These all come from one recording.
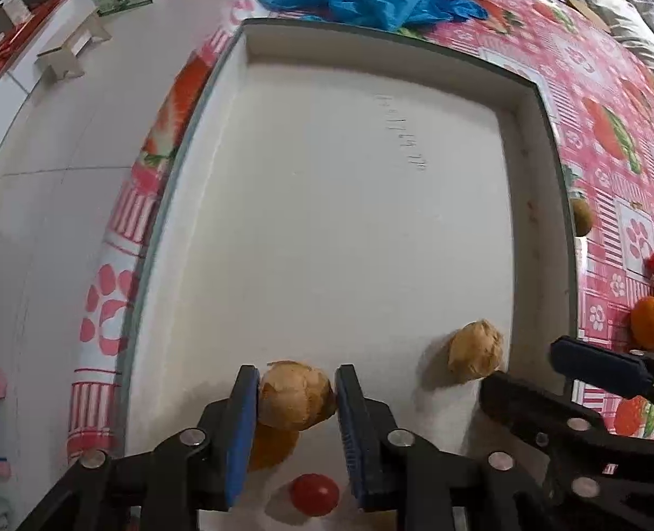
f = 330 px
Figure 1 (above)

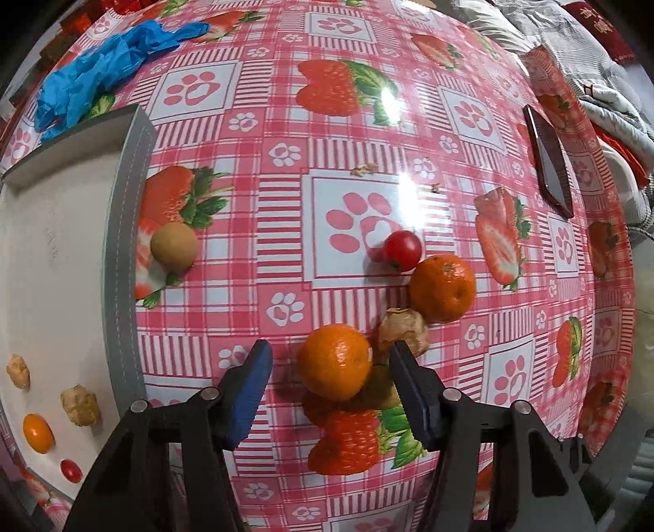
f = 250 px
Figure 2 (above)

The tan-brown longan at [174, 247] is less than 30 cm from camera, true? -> Yes.
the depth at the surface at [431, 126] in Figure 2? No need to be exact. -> 17 cm.
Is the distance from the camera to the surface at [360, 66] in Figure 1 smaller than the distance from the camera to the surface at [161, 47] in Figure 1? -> Yes.
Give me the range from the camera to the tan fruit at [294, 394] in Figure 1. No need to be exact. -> 10 cm.
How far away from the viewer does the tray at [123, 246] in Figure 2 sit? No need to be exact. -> 10 cm.
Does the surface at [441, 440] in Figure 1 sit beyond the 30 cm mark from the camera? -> No.
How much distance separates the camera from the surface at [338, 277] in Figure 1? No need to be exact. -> 17 cm.
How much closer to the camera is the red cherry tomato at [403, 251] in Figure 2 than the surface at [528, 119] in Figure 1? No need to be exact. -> 6 cm.
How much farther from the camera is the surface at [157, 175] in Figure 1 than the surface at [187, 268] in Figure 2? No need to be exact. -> 3 cm.
